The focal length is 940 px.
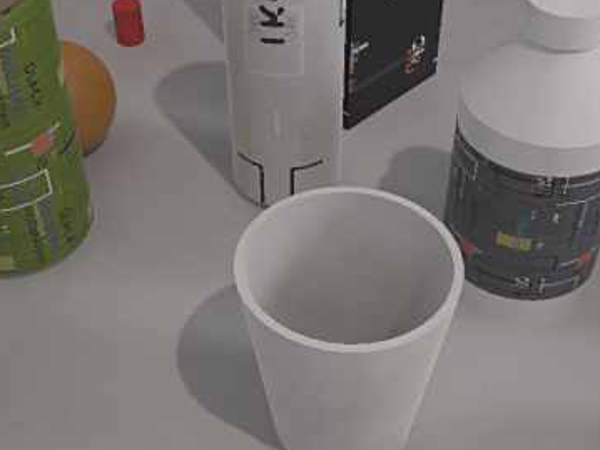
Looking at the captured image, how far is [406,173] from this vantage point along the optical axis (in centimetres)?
47.3

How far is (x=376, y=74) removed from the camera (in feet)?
1.609

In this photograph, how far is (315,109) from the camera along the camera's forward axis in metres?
0.413

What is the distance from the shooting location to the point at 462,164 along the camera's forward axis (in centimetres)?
37.0

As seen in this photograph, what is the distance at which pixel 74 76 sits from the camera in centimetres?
44.8

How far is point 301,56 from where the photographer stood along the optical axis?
39.1 cm

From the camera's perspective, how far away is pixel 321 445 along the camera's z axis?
333 mm

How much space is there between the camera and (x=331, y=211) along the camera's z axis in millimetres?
339

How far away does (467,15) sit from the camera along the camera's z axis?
0.580 m
